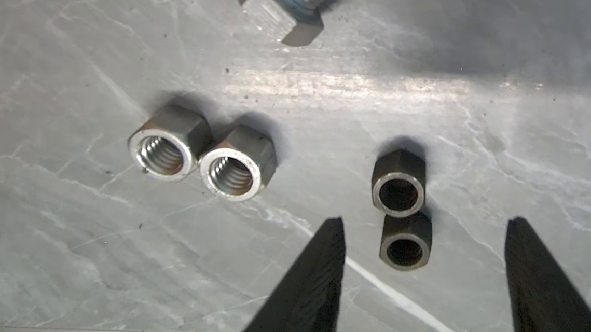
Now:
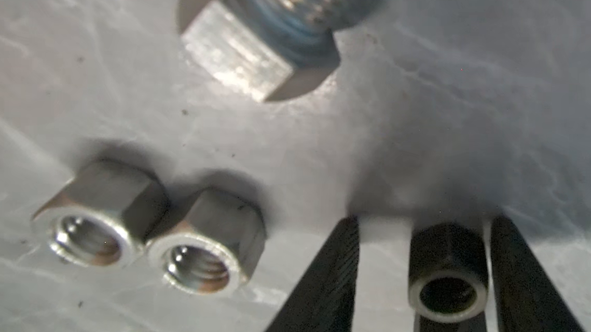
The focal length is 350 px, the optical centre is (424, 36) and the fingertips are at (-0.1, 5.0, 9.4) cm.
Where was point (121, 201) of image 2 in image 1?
[185, 128]
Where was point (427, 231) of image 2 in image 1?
[385, 156]
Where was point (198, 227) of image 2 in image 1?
[234, 146]
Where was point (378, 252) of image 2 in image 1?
[353, 174]
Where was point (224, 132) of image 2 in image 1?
[252, 84]
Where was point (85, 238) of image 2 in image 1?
[159, 156]
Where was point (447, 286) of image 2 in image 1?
[399, 192]
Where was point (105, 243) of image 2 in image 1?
[172, 159]
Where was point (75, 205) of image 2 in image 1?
[157, 128]
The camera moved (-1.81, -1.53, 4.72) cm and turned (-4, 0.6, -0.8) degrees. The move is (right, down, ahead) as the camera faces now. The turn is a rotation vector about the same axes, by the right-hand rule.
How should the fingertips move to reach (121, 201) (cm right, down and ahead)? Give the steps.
Match in image 1: (185, 128)
Lens distortion: small
Without the rotation = (185, 128) rotated by (4, -0.6, 0.8) degrees = (182, 100)
Parallax in y = 100 - 201 = -101 px
Pixels from centre = 100 - 36 = 64 px
Depth = (focal length * move down - pixels from centre * move ahead) / parallax = (350 * (-1.53) - 64 * 4.72) / (-101) = (-535.5 - 302.08) / (-101) = -837.58 / (-101) = 8.3 cm
Right of the camera: about -7.2 cm
Down from the camera: about 3.7 cm
Offset = (right, down, depth) - fingertips = (-7.2, 3.7, 8.3) - (-0.1, 5.0, 9.4) = (-7.1, -1.3, -1.1) cm
Is that point where the fingertips would close? no
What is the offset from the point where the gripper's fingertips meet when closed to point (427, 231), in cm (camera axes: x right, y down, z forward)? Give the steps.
Match in image 1: (385, 156)
Lens distortion: small
Without the rotation = (385, 156) rotated by (4, -0.6, 0.8) degrees = (381, 129)
Parallax in y = 129 - 231 = -102 px
Pixels from centre = 129 - 36 = 93 px
Depth = (focal length * move down - pixels from centre * move ahead) / parallax = (350 * (-1.53) - 93 * 4.72) / (-102) = (-535.5 - 438.96) / (-102) = -974.46 / (-102) = 9.6 cm
Right of the camera: about 0.1 cm
Down from the camera: about 5.0 cm
Offset = (right, down, depth) - fingertips = (0.1, 5.0, 9.6) - (-0.1, 5.0, 9.4) = (0.2, 0.0, 0.2) cm
Is that point where the fingertips would close? yes
